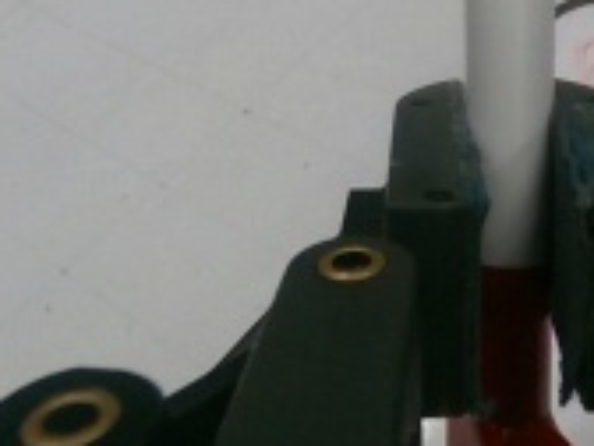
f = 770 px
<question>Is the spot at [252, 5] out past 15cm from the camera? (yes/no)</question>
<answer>Yes.</answer>
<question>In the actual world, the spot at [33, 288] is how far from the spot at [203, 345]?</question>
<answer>Around 4.6cm.</answer>
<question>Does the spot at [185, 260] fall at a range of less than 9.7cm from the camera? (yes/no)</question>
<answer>No.</answer>
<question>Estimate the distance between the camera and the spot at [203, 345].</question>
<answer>Around 16.7cm.</answer>
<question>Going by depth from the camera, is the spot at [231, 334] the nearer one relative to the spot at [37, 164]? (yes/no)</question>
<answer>Yes.</answer>
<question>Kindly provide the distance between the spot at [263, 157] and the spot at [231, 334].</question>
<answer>Around 5.1cm.</answer>
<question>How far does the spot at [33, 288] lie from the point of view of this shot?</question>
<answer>Around 19.0cm.</answer>
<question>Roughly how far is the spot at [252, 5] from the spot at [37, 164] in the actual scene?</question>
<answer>Around 7.8cm.</answer>
